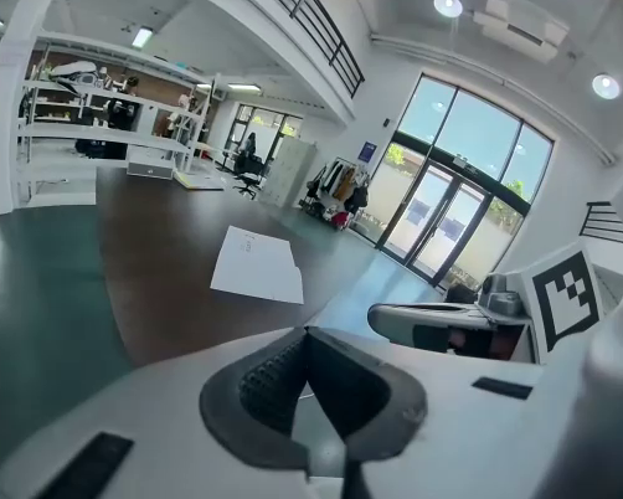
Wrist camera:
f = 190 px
Query: does pixel (x=324, y=179) sit further than 2.8 m away from the lens
Return JSON.
Result: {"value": true}
Query: does pixel (x=401, y=96) sit further than 8 m away from the lens
Return JSON.
Result: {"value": false}
Query: does pixel (x=367, y=226) sit further than 10 m away from the lens
Return JSON.
Result: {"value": false}
Query: does pixel (x=319, y=251) sit further than 2 m away from the lens
Return JSON.
Result: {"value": false}
Query: does pixel (x=288, y=265) sit further than 1.5 m away from the lens
Return JSON.
Result: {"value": false}
Query: does pixel (x=412, y=253) sit further than 6 m away from the lens
Return JSON.
Result: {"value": false}
Query: Could you tell me how far apart pixel (x=324, y=179) and pixel (x=412, y=253) really are in meters? Return JSON.
Result: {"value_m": 2.72}
